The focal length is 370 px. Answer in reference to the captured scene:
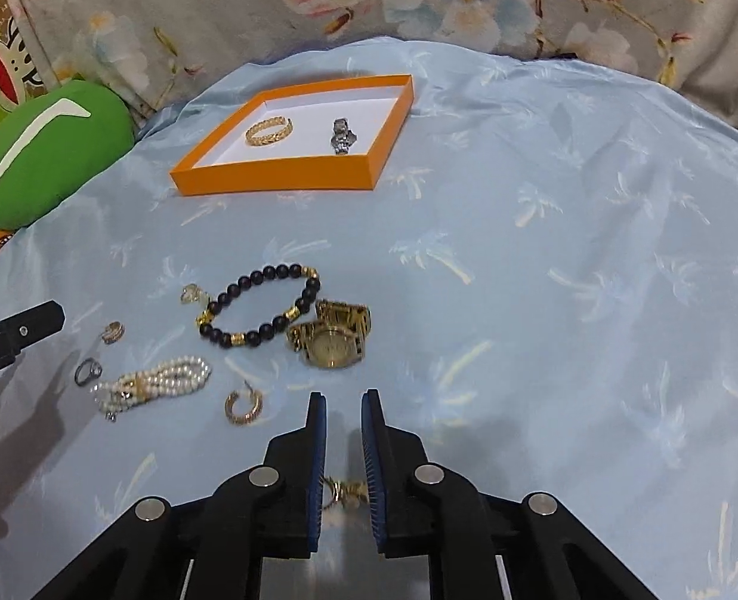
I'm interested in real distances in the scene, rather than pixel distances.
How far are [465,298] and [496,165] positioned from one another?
15.4 cm

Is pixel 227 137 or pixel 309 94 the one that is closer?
pixel 227 137

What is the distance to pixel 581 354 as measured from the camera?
151mm

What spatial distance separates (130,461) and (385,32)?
0.578m

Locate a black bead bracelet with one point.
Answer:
(259, 304)

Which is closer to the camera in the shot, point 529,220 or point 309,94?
point 529,220

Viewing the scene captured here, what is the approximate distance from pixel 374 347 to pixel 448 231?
0.098 m

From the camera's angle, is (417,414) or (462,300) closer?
(417,414)

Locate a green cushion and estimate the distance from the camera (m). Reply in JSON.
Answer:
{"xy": [46, 151], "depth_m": 0.409}

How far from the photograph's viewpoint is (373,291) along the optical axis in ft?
0.653

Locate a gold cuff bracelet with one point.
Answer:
(268, 131)

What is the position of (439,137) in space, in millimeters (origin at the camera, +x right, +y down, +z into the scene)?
(69, -156, 327)

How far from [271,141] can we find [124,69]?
0.415m

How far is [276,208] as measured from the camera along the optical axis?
10.95 inches

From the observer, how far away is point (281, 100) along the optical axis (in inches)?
17.01

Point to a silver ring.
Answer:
[88, 371]

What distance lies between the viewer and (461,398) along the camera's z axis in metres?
0.147

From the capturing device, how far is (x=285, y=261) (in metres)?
0.228

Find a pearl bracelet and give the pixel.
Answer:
(154, 382)

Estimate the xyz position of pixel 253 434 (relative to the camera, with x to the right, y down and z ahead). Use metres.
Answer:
(-0.049, 0.058, 0.147)

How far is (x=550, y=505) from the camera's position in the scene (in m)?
0.064

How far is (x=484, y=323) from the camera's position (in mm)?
174

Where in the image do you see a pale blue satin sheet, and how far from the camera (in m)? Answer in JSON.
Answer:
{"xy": [547, 283], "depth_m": 0.186}
